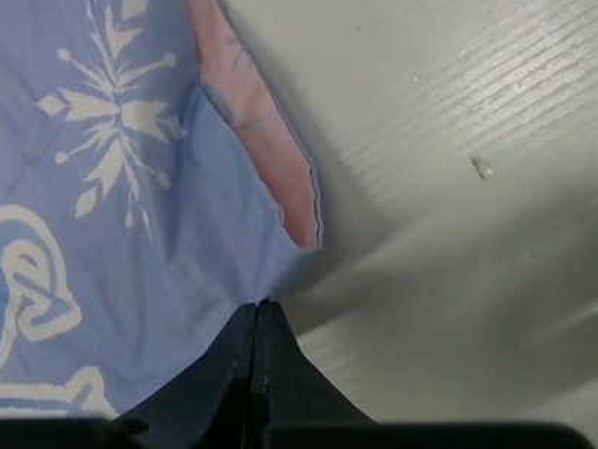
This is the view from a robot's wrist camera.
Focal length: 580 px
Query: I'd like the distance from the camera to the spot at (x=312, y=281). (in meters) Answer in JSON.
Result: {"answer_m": 0.171}
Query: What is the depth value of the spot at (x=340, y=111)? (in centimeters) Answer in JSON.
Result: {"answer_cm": 16.5}
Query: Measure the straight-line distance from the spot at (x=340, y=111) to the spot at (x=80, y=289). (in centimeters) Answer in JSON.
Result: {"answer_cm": 10.6}
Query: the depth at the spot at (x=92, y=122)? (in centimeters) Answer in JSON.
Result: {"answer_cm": 18.7}
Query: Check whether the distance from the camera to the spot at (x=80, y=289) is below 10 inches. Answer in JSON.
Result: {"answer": true}
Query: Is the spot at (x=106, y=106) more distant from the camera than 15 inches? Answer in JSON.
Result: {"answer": false}
